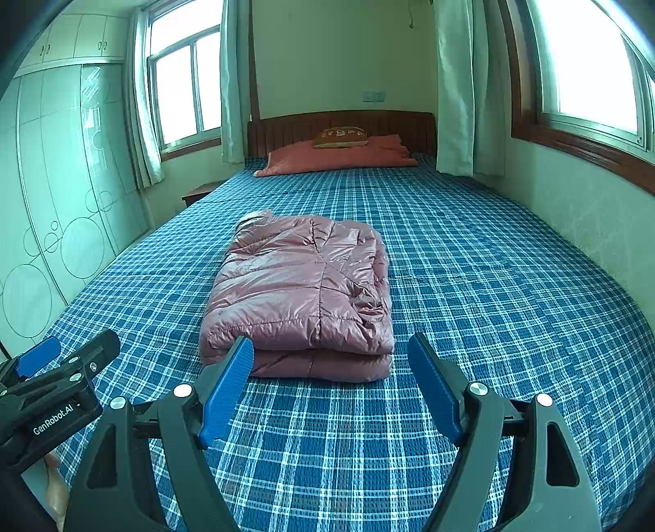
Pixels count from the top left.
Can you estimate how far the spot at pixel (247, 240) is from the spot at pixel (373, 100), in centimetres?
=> approx 188cm
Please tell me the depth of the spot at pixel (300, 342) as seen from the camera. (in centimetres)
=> 27cm from the camera.
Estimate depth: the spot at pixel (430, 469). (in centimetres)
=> Estimated at 18cm.
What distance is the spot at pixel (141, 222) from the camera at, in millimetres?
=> It's about 2113mm away.
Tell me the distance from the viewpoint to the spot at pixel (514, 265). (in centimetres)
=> Roughly 46cm.
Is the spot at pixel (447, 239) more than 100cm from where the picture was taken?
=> No.
